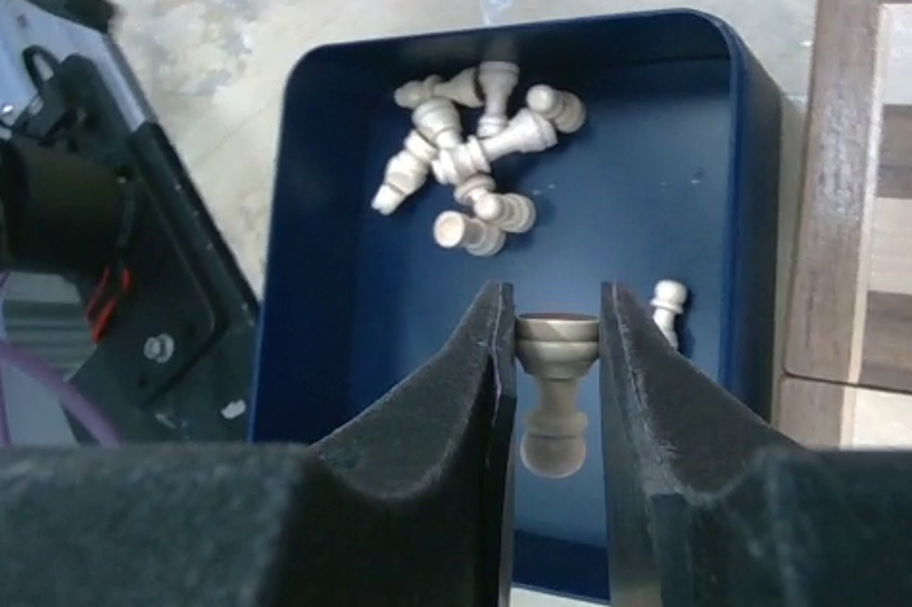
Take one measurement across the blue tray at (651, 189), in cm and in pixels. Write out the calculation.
Real size ≈ 19.2 cm
Opposite edges: (272, 240), (776, 210)
Size in pixels = sqrt((776 - 272)^2 + (240 - 210)^2) = 505 px
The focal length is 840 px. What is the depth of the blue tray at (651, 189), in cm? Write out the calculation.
Depth = focal length * real size / size in pixels = 840 * 19.2 / 505 = 31.9 cm
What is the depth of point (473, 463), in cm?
7.0
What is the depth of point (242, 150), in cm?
41.4
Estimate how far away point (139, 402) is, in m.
0.408
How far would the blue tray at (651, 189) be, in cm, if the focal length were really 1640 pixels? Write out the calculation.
Depth = focal length * real size / size in pixels = 1640 * 19.2 / 505 = 62.4 cm
